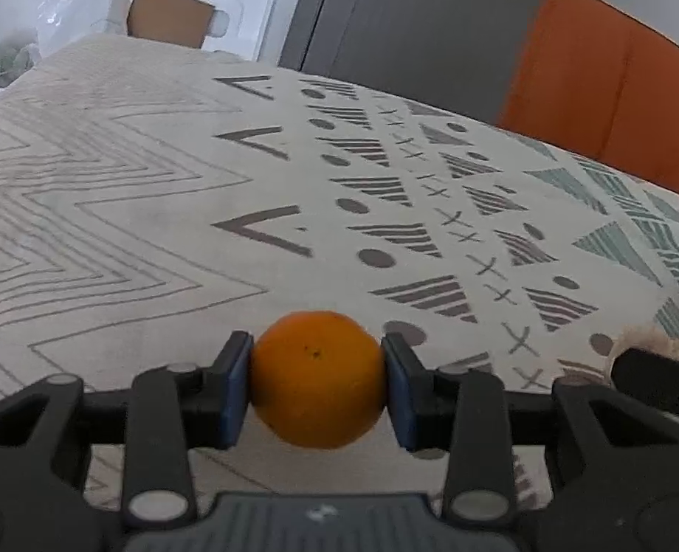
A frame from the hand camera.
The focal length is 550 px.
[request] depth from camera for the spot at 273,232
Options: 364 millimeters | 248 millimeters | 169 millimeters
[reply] 248 millimeters
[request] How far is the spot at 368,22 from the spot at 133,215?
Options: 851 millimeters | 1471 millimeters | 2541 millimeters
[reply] 1471 millimeters
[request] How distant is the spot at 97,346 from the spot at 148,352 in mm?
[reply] 18 millimeters
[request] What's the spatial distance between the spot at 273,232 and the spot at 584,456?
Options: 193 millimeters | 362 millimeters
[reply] 193 millimeters
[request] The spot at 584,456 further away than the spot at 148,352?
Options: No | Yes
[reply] No
